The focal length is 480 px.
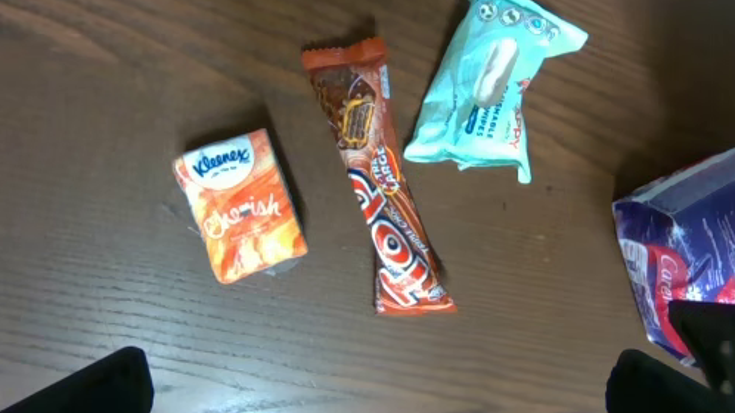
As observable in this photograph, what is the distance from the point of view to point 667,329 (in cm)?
33.8

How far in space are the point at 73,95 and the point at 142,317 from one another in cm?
13.1

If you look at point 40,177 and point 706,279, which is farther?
point 706,279

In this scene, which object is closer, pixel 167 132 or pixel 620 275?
pixel 167 132

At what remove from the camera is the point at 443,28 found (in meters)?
0.314

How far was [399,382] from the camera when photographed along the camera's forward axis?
0.325m

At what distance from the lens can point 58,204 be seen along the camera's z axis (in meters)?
0.267

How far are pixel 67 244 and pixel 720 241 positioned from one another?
405mm

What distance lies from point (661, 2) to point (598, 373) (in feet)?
0.948

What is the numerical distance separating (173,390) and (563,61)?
33.8cm

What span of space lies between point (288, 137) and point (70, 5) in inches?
5.35

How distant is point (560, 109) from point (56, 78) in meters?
0.317

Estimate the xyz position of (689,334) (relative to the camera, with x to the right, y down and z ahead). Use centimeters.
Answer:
(17.4, 6.9, 25.2)

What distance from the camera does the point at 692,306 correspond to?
248mm

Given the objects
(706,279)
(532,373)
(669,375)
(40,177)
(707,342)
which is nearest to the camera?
(669,375)

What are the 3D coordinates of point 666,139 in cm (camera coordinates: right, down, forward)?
(23.3, -5.2, 36.6)

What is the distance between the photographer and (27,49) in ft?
0.846

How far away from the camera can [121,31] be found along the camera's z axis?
269 mm

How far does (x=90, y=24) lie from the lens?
264 millimetres

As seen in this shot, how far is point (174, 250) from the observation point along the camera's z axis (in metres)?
0.284

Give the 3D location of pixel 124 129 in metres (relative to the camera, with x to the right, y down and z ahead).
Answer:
(-0.137, -0.044, 0.272)

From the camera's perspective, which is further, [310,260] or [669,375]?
[310,260]

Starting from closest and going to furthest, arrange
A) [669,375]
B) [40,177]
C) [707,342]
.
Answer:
[669,375] < [707,342] < [40,177]
